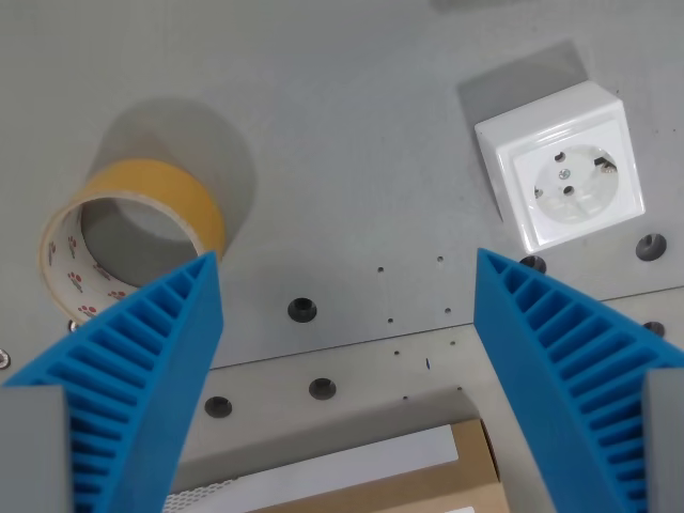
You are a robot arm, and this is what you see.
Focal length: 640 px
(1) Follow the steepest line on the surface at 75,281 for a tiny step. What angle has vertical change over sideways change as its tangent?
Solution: About 88°
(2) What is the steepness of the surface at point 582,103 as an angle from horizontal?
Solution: About 90°
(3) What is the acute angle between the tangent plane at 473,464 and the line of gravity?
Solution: About 2°
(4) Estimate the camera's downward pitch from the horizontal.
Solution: About 64°
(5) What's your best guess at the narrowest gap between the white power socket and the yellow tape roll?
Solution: About 14.5 cm
